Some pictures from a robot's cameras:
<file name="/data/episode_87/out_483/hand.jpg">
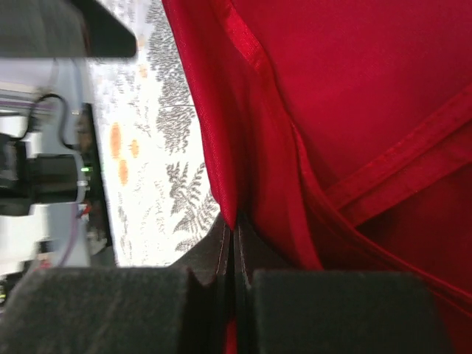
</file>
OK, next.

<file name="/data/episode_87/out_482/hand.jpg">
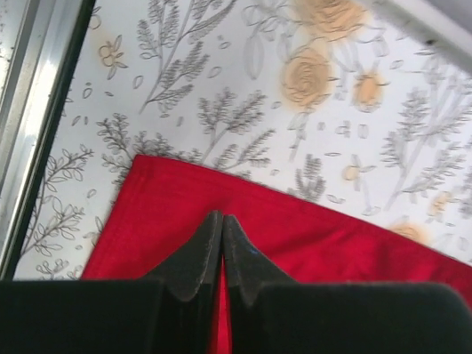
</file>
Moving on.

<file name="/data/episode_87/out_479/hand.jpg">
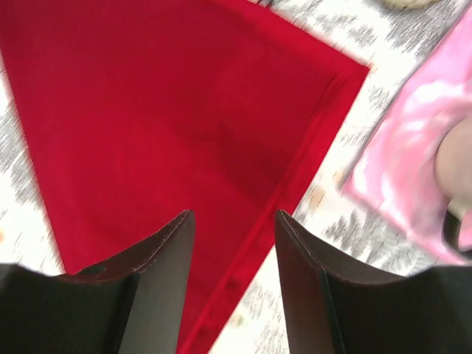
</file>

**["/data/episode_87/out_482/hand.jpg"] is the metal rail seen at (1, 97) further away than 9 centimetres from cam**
Yep

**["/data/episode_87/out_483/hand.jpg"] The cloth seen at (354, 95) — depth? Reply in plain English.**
The camera is separated from the cloth seen at (354, 95) by 10.3 centimetres.

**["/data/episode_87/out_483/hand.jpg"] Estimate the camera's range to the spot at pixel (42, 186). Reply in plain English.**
The range from the camera to the spot at pixel (42, 186) is 33.3 centimetres.

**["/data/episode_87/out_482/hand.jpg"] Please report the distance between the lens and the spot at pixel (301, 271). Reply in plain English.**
In camera coordinates, the spot at pixel (301, 271) has a depth of 22.5 centimetres.

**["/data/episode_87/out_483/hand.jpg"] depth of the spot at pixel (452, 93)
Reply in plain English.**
The spot at pixel (452, 93) appears at a camera distance of 8.1 centimetres.

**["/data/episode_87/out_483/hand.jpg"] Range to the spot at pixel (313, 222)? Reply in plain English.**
Relative to the camera, the spot at pixel (313, 222) sits at a depth of 10.9 centimetres.

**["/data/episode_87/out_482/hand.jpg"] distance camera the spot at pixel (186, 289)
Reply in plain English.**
The distance between the lens and the spot at pixel (186, 289) is 7.2 centimetres.

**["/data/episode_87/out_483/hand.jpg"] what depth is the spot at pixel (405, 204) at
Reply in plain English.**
The spot at pixel (405, 204) is at a depth of 9.0 centimetres.

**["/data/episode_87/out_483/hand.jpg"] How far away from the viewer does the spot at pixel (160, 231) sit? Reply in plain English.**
The camera is separated from the spot at pixel (160, 231) by 23.2 centimetres.

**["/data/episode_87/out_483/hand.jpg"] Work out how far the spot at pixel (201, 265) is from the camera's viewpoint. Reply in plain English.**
The camera is separated from the spot at pixel (201, 265) by 8.0 centimetres.

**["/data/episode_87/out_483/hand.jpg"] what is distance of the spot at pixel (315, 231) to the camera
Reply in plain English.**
The spot at pixel (315, 231) lies at roughly 10.8 centimetres from the camera.

